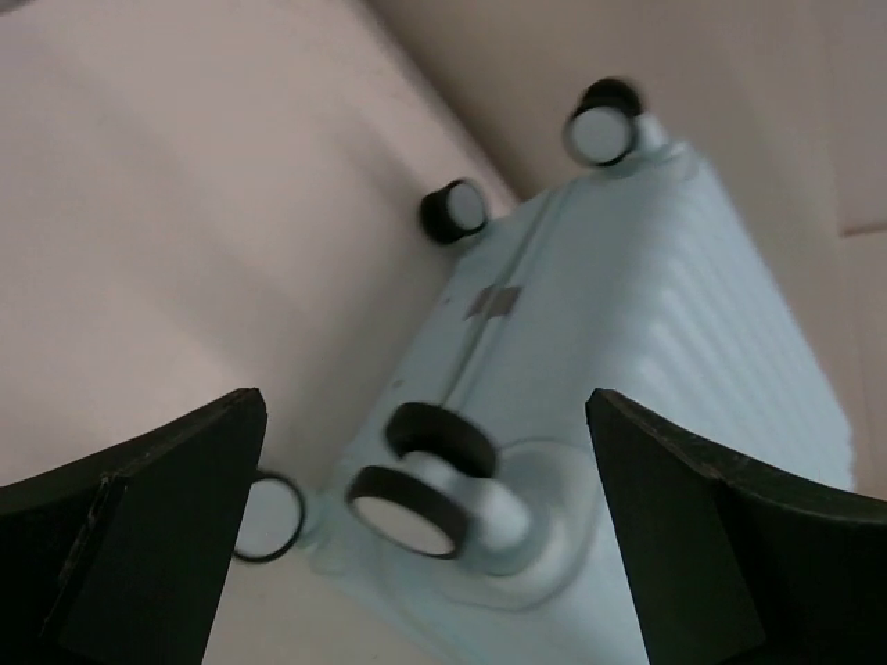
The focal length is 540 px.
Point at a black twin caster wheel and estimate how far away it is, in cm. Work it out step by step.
Position in the image: (602, 132)
Opposite edges: (599, 167), (608, 77)
Apparent size = sqrt((608 - 599)**2 + (167 - 77)**2) = 90 px
Real size ~ 6.6 cm
Distance from the camera = focal length * real size / apparent size = 540 * 6.6 / 90 = 39.6 cm
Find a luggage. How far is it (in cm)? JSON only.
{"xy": [460, 518], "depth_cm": 21.6}
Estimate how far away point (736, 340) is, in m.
0.377
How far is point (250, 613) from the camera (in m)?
0.356
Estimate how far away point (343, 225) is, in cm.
46.9
